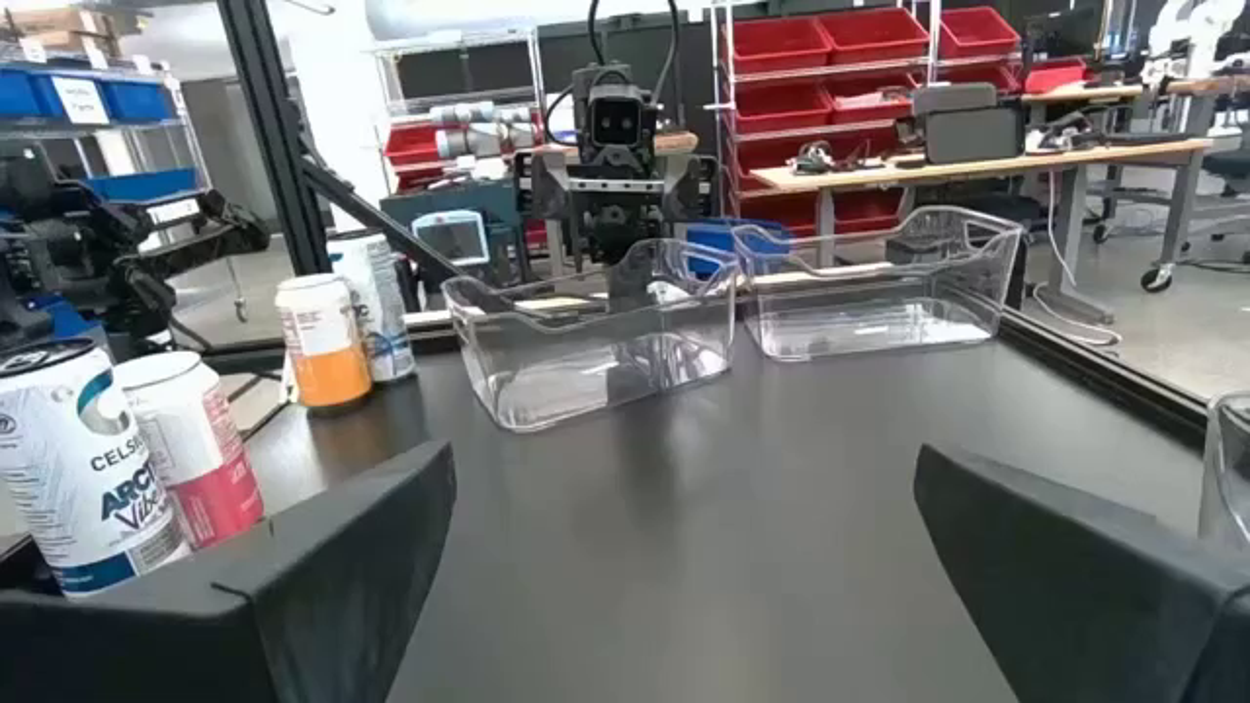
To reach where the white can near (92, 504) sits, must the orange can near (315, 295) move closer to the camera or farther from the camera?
closer
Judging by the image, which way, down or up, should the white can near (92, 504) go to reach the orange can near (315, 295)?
up
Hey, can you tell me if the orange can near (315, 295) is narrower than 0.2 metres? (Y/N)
Y
